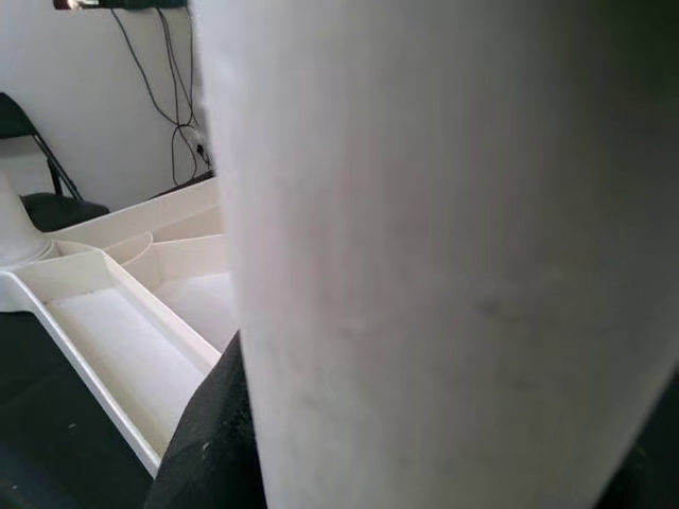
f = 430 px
In the actual world, the spot at [149, 381] is how far from the spot at [288, 438] in cm? Leave out the unit. Answer: 19.7
What is the depth value of the spot at [630, 174] in cm? Leave out the unit. Answer: 4.8
Depth to the spot at [288, 438], please. In cm, please. Leave out the unit. Answer: 6.4
Do you think the spot at [651, 79] or the spot at [59, 411] is closer to the camera? Answer: spot at [651, 79]
What depth does the camera see the spot at [476, 244] at in cm? Leave out the unit. Answer: 5.0
How far off is the spot at [66, 347] from whoever took this picture in cm? Leave out the unit. Answer: 24.5
Tell me the distance between the camera and the spot at [149, 381]. In cm, please. Leave out the unit. Answer: 23.2
